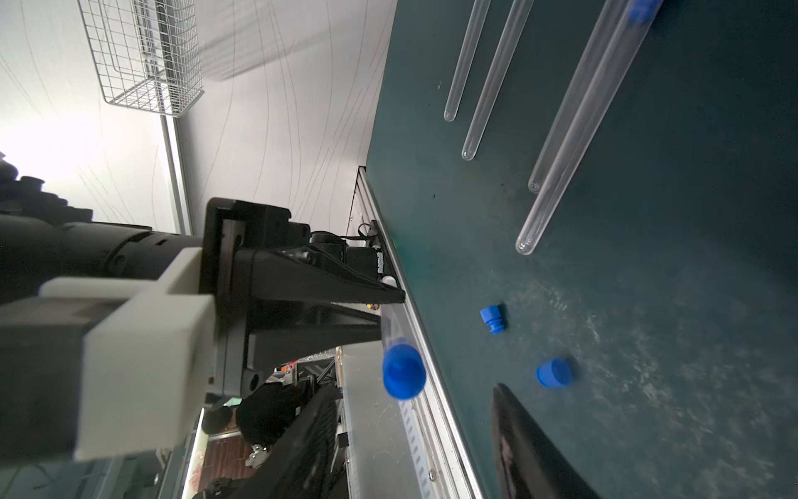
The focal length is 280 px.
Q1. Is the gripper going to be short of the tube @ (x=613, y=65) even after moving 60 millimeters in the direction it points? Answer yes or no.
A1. Yes

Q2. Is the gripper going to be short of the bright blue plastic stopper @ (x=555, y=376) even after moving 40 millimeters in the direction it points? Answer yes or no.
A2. Yes

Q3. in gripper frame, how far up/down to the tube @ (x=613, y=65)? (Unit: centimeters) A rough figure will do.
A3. The TCP, moving up or down in the gripper frame to center on the tube @ (x=613, y=65), needs to go 10 centimeters up.

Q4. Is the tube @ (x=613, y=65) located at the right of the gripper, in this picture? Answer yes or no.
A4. Yes

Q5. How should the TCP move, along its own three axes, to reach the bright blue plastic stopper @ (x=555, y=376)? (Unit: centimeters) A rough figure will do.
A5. It's 9 centimeters to the right, 6 centimeters down and 6 centimeters forward in the gripper's frame.

